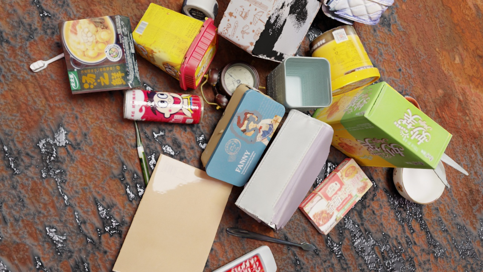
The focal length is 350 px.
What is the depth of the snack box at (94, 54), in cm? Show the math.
Edges: (92, 17), (104, 91)
True size ≈ 12.0 cm
Apparent size = √((104 - 92)² + (91 - 17)²) = 75 px
Distance from the camera = focal length × true size / apparent size = 350 × 12.0 / 75 = 56.0 cm
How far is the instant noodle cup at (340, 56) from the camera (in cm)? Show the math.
Edges: (328, 30), (359, 87)
True size ≈ 13.0 cm
Apparent size = √((359 - 328)² + (87 - 30)²) = 65 px
Distance from the camera = focal length × true size / apparent size = 350 × 13.0 / 65 = 70.0 cm
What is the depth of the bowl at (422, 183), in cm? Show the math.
Edges: (394, 184), (445, 186)
True size ≈ 11.1 cm
Apparent size = √((445 - 394)² + (186 - 184)²) = 51 px
Distance from the camera = focal length × true size / apparent size = 350 × 11.1 / 51 = 76.2 cm
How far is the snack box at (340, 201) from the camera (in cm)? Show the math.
Edges: (310, 221), (362, 170)
True size ≈ 15.0 cm
Apparent size = √((362 - 310)² + (221 - 170)²) = 73 px
Distance from the camera = focal length × true size / apparent size = 350 × 15.0 / 73 = 71.9 cm
